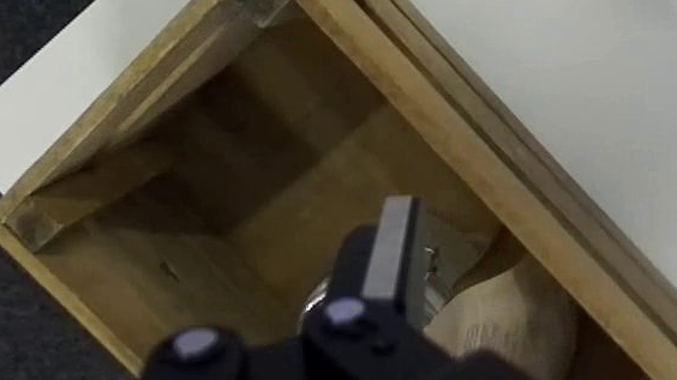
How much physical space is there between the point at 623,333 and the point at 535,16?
0.204 meters

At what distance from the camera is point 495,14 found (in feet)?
1.622

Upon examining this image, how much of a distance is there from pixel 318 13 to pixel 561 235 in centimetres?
16.4

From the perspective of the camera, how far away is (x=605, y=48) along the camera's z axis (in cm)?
48.0

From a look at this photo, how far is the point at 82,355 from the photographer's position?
64.93 inches

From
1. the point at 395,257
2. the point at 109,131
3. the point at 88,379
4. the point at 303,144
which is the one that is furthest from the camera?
the point at 88,379

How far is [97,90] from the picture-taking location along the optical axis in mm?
589

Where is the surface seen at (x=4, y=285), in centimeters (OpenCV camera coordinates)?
(-59.4, 16.9, 164.8)

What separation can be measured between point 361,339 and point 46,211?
1.240 ft

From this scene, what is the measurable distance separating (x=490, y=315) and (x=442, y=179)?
144mm

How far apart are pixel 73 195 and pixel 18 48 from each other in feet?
3.631

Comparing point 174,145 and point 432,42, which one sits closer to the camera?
point 432,42

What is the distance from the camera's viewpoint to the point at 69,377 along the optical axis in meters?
1.673

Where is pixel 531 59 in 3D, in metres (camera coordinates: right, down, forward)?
(0.120, -0.081, 0.496)

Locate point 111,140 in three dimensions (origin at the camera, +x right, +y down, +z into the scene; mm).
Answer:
(-124, -29, 488)

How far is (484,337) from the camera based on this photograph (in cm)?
40.8

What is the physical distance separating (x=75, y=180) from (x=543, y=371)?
28.5cm

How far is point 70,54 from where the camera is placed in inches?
23.06

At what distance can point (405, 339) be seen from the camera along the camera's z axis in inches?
4.40

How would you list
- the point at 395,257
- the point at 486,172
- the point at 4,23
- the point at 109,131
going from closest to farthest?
the point at 395,257 < the point at 486,172 < the point at 109,131 < the point at 4,23

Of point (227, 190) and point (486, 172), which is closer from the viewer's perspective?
point (486, 172)

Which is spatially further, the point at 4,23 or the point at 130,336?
the point at 4,23

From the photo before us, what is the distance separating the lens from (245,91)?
55.3 cm
